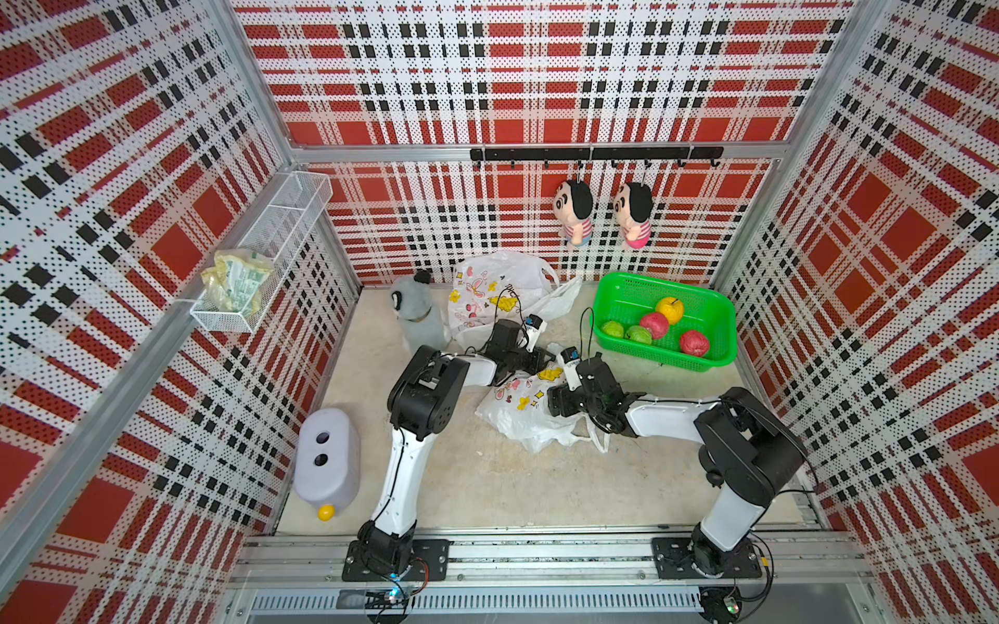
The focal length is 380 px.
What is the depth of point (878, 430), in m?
0.719
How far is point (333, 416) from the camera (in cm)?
84.0
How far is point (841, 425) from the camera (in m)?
0.803
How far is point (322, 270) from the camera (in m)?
1.101
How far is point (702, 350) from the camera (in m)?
1.017
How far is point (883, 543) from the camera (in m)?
0.711
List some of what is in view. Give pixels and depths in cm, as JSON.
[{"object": "black hook rail", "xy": [679, 155], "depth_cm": 90.3}, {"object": "blue-dressed hanging doll", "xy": [573, 200], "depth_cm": 92.5}, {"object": "pink-dressed hanging doll", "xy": [633, 204], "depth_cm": 94.0}]
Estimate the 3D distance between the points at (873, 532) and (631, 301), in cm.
73.7
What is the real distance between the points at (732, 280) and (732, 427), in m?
0.808
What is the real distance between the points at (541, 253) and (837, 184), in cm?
73.5
